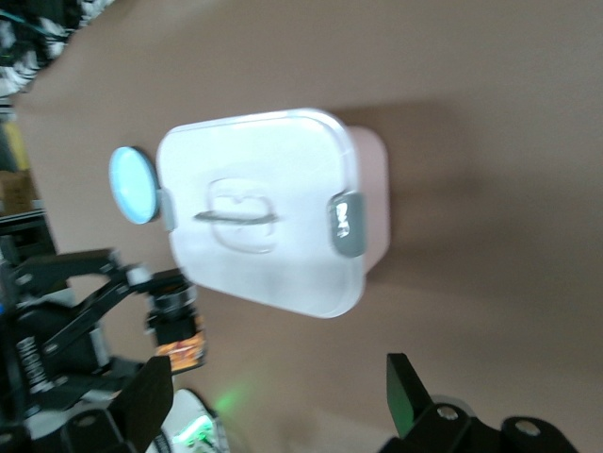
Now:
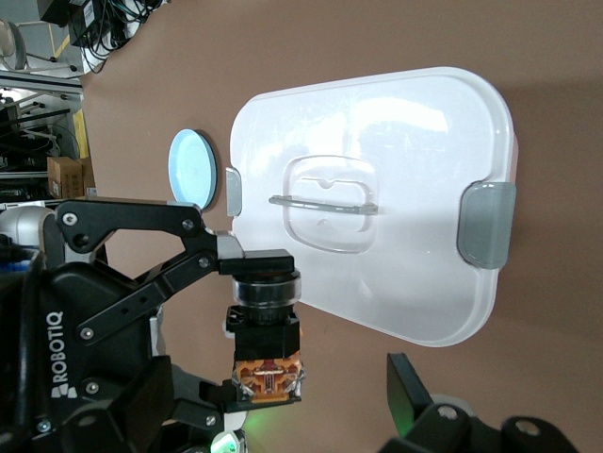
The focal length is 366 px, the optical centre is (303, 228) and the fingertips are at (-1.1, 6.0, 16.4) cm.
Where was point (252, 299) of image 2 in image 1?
[163, 305]
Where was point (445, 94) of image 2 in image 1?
[306, 130]
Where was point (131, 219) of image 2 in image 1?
[68, 271]
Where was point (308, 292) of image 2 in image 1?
[237, 286]
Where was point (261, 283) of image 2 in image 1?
[166, 294]
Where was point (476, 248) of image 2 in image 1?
[341, 244]
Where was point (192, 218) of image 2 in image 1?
[109, 262]
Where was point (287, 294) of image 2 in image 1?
[184, 299]
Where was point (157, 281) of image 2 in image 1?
[92, 307]
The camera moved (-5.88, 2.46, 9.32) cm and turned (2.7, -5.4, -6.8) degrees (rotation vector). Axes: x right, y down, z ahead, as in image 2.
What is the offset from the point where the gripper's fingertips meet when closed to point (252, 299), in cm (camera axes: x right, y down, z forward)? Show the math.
In image 1: (163, 305)
Lens distortion: small
Corrected for the turn = (163, 305) rotated by (-2.7, 5.4, 6.8) degrees = (191, 306)
Parallax in x = 191 − 252 = -61 px
Pixels from centre = 191 − 303 = -112 px
Depth = (focal length × move right − pixels from centre × move ahead) ÷ parallax = (366 × (-5.88) − (-112) × 9.32) ÷ (-61) = (-2152.08 − (-1043.84)) ÷ (-61) = -1108.24 ÷ (-61) = 18.2 cm
Right of the camera = (x − centre x) × depth ÷ focal length = (252 − 303) × 18.2 ÷ 366 = -2.5 cm
Down from the camera = (y − centre y) × depth ÷ focal length = (299 − 228) × 18.2 ÷ 366 = 3.5 cm
Offset = (right, down, depth) − fingertips = (-2.5, 3.5, 18.2) − (-1.1, 6.0, 16.4) = (-1.4, -2.5, 1.8) cm
Between the fingers? no
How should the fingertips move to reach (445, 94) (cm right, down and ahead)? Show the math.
In image 1: (306, 130)
Lens distortion: small
Corrected for the turn = (306, 130) rotated by (-2.7, 5.4, 6.8) degrees = (351, 151)
Parallax in x = 351 − 445 = -94 px
Pixels from centre = 351 − 303 = 48 px
Depth = (focal length × move right − pixels from centre × move ahead) ÷ parallax = (366 × (-5.88) − 48 × 9.32) ÷ (-94) = (-2152.08 − 447.36) ÷ (-94) = -2599.44 ÷ (-94) = 27.7 cm
Right of the camera = (x − centre x) × depth ÷ focal length = (445 − 303) × 27.7 ÷ 366 = 10.7 cm
Down from the camera = (y − centre y) × depth ÷ focal length = (94 − 228) × 27.7 ÷ 366 = -10.1 cm
Offset = (right, down, depth) − fingertips = (10.7, -10.1, 27.7) − (-1.1, 6.0, 16.4) = (11.8, -16.1, 11.3) cm
Between the fingers? no
